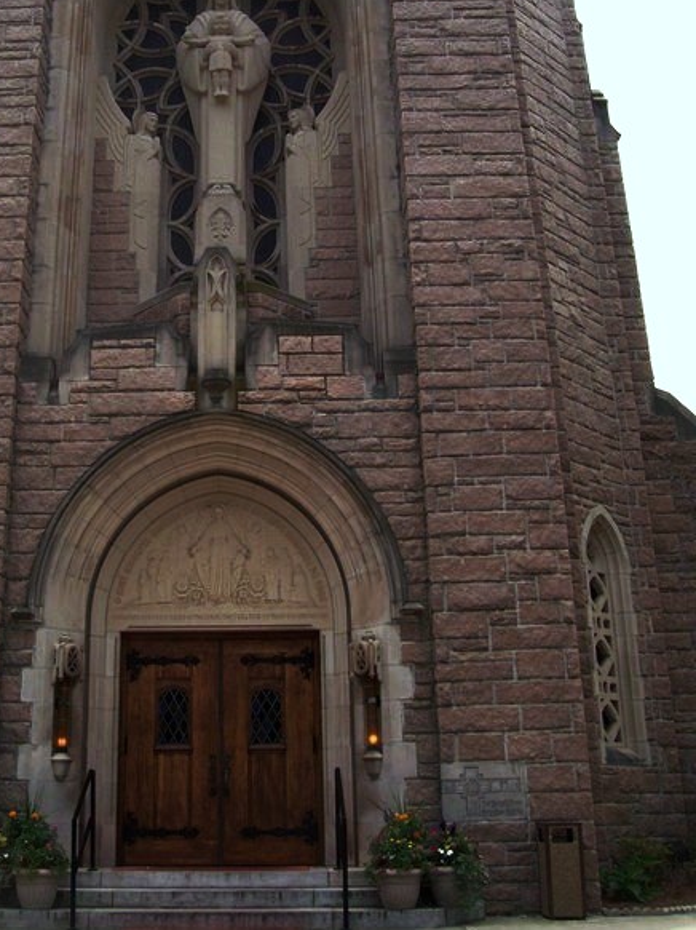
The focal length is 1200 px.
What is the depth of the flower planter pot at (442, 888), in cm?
933.6
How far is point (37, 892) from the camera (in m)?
9.352
